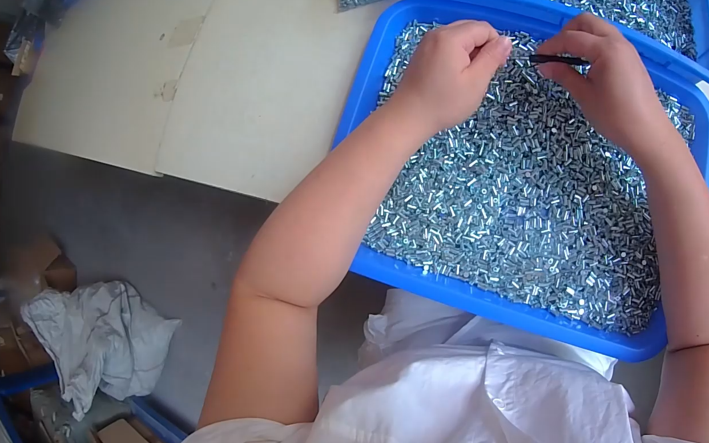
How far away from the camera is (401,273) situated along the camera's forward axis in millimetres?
339

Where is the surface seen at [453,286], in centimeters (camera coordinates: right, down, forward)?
(9.4, 6.1, 32.5)

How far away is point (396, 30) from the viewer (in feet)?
1.12

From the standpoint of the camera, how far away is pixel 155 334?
1492 millimetres

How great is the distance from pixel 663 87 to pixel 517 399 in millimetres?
342

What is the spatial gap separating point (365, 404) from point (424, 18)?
0.37m

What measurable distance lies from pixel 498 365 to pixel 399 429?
4.23 inches

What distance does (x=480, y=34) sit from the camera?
0.23 metres

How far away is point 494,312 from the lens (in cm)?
30.2

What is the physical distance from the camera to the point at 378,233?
355 mm

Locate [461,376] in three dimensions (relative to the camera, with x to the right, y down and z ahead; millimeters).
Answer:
(83, 122, 250)

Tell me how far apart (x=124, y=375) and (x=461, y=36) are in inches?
75.70

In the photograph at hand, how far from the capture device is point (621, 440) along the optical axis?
0.446 feet

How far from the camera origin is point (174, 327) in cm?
151.8

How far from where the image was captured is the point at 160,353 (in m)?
1.49

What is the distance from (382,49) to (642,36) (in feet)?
0.94

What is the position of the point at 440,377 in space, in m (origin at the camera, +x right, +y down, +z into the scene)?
(0.064, 0.120, 0.246)
